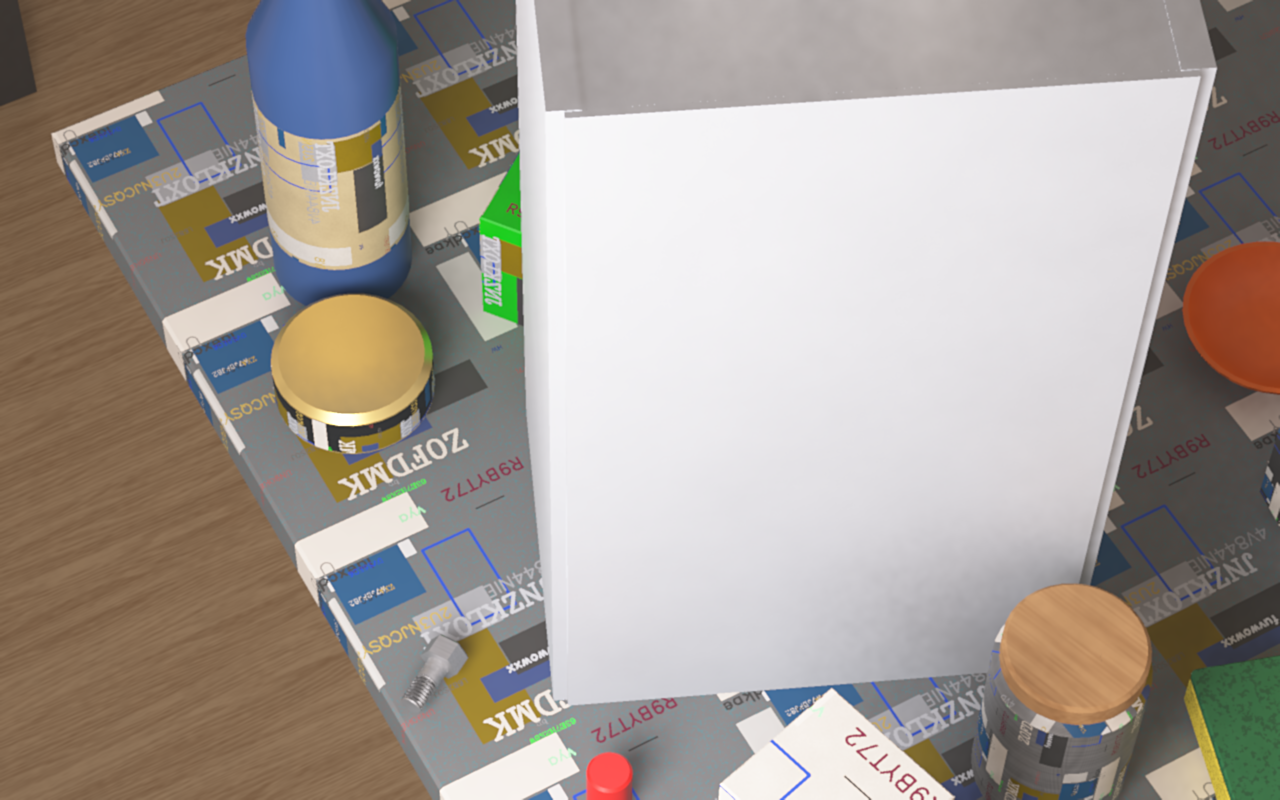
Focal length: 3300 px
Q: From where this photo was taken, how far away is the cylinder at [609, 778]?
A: 5.3 feet
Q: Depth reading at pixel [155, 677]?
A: 8.3 feet
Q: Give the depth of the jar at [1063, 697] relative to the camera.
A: 5.0 feet
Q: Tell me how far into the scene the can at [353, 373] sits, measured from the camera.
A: 5.7 feet
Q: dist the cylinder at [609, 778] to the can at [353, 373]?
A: 0.9 feet
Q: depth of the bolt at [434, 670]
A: 5.4 feet
